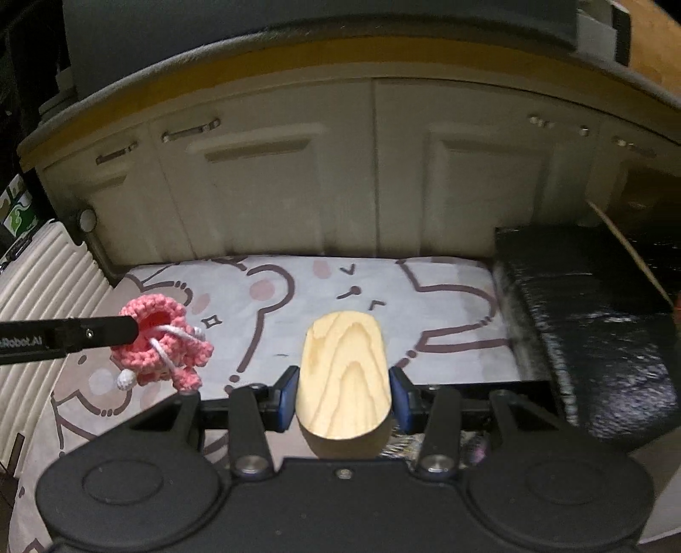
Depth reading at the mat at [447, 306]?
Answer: 443 mm.
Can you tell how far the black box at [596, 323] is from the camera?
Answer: 291 mm.
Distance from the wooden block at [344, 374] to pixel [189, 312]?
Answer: 427 mm.
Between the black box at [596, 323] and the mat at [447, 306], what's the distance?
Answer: 216 mm.
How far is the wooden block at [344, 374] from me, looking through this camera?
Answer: 128 mm.
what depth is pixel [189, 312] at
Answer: 469 mm.
